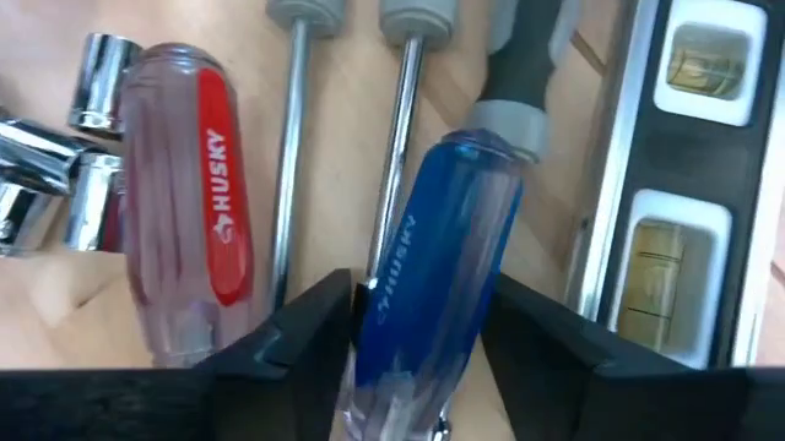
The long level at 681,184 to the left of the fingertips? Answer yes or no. No
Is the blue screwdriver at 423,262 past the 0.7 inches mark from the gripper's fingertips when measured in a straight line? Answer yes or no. Yes
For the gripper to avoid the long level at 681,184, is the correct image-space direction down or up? Down
